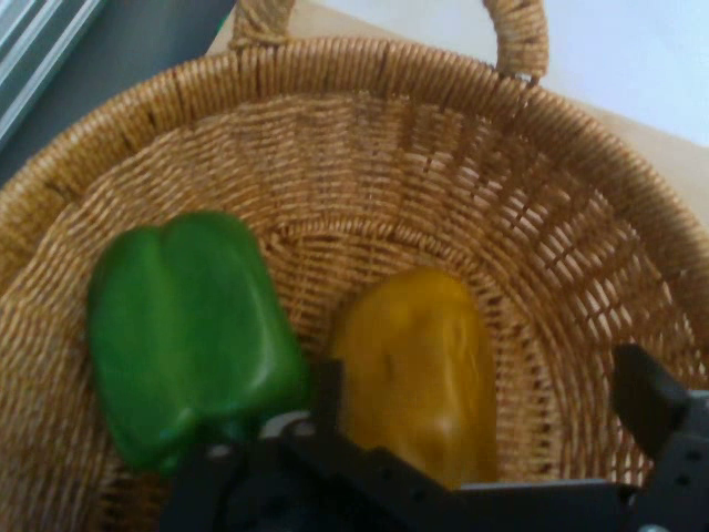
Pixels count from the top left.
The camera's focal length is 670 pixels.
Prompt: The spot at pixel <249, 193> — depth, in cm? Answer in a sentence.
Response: The depth is 27 cm.

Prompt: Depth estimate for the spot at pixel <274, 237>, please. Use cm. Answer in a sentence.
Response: It's 27 cm away.

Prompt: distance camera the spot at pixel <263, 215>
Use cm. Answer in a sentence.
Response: It's about 27 cm away.

